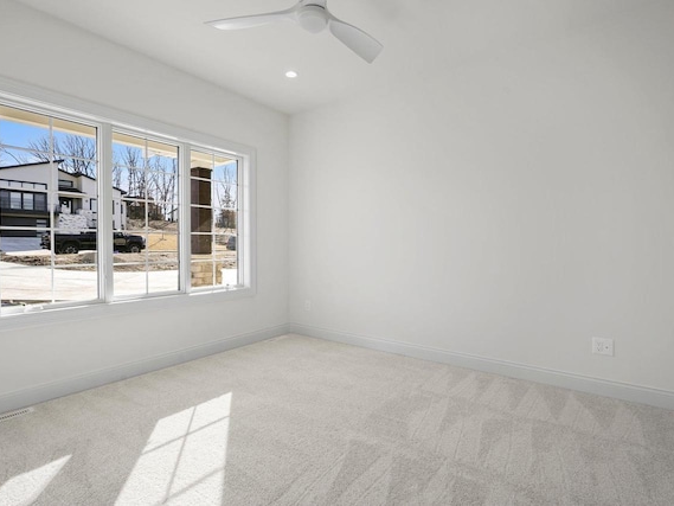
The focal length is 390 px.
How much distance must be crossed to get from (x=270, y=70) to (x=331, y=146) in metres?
1.12

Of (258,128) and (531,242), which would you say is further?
(258,128)

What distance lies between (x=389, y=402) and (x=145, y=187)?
2.75 metres

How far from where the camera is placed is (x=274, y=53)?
3221mm

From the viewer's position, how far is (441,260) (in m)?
3.64

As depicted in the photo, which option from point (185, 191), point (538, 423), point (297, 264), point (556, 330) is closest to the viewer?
point (538, 423)

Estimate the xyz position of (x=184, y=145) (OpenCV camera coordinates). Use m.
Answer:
(-1.47, -1.04, 3.67)

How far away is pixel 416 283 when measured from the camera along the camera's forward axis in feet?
12.5

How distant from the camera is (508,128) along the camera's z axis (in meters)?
3.25

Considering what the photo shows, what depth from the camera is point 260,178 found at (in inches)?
173

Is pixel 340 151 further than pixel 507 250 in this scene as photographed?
Yes

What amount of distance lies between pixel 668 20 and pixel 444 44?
4.72ft

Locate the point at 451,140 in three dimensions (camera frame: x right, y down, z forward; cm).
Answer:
(105, -103, 355)

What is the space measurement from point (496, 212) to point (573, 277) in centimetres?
77

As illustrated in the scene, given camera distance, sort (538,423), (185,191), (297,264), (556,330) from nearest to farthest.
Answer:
(538,423) < (556,330) < (185,191) < (297,264)

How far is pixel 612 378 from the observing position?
9.41ft

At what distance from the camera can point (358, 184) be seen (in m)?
4.19

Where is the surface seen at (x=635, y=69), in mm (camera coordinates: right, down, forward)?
(2078, -1280, 2737)

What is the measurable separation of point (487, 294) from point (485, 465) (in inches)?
66.2

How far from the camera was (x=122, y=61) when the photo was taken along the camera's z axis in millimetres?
3079

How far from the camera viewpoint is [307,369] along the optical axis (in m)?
3.44

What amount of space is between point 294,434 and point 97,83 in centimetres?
294
